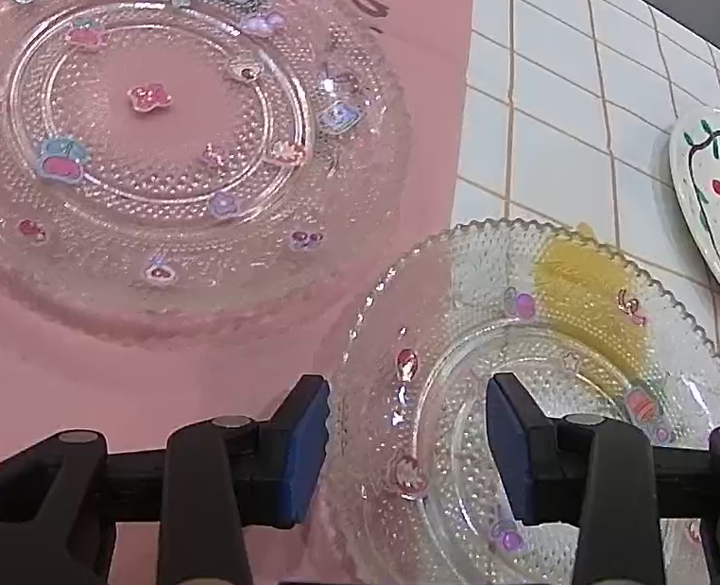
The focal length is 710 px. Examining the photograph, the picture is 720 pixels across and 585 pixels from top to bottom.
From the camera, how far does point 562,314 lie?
218 millimetres

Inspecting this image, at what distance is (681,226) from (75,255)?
230mm

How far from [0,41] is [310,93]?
0.10 m

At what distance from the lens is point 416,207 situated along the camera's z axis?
21.6cm

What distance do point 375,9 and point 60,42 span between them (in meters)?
0.12

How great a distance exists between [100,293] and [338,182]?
8.0cm

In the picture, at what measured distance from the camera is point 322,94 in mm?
222

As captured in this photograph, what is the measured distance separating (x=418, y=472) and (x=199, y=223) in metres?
0.09

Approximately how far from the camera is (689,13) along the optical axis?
1.31 meters

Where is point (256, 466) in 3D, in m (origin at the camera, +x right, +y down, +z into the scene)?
(-0.015, 0.026, 0.101)

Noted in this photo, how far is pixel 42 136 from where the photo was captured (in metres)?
0.17

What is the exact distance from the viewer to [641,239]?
9.97 inches

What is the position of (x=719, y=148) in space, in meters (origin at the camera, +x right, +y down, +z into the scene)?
(0.172, -0.067, 0.302)

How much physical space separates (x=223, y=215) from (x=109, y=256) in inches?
1.35

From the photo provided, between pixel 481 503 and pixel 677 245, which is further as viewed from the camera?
pixel 677 245

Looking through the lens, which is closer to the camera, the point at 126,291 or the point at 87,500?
the point at 87,500

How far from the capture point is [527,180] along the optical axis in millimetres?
242

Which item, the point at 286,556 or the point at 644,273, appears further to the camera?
the point at 644,273

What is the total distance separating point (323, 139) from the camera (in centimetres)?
21.3

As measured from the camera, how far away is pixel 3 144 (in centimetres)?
16.8

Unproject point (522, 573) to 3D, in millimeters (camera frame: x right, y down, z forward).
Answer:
(40, 73, 169)

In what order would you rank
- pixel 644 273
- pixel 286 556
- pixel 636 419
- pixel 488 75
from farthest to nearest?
pixel 488 75 → pixel 644 273 → pixel 636 419 → pixel 286 556

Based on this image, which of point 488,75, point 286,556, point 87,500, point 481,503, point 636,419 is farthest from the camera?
point 488,75
